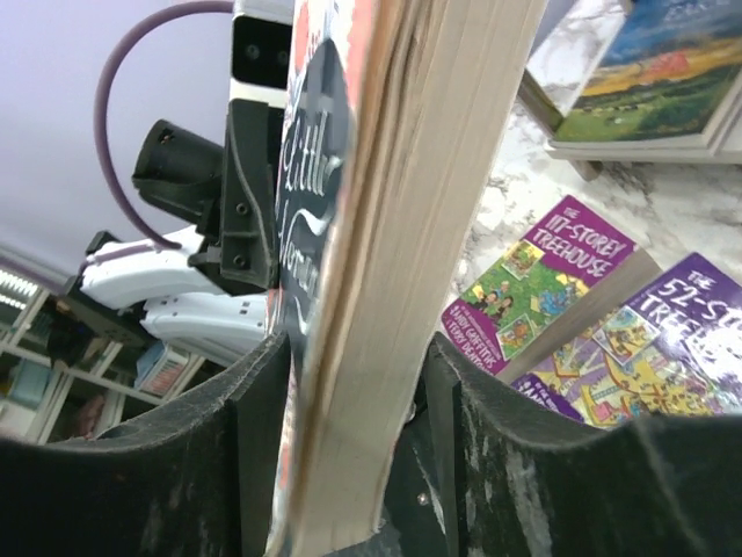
Please report the offset of the book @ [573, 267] from the fingertips as a signed x, y, z triple in cm along the camera axes x right, y down, z forward. Answer: (19.4, -3.3, 28.0)
